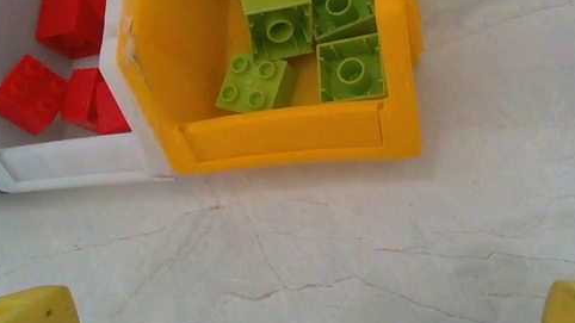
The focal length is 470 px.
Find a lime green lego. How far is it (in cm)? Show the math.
Pixel: (254, 87)
Edge pixels: (225, 80), (293, 93)
Size in pixels = sqrt((293 - 225)**2 + (93 - 80)**2) = 69 px
Physical size ~ 3.6 cm
Distance from the camera = focal length * physical size / size in pixels = 470 * 3.6 / 69 = 24.5 cm
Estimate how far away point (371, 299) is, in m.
0.214
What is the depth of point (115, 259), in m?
0.268
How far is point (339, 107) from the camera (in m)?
0.193
